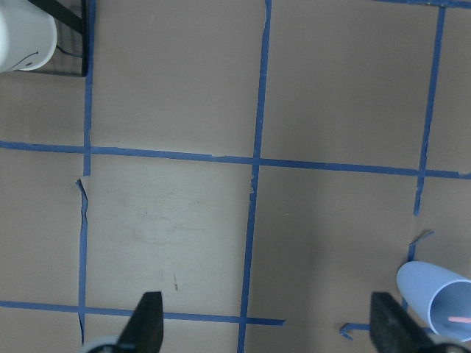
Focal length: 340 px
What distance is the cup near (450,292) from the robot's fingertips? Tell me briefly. Roughly 422 mm.
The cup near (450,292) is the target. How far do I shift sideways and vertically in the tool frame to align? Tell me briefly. You'd move 278 mm right and 130 mm down.
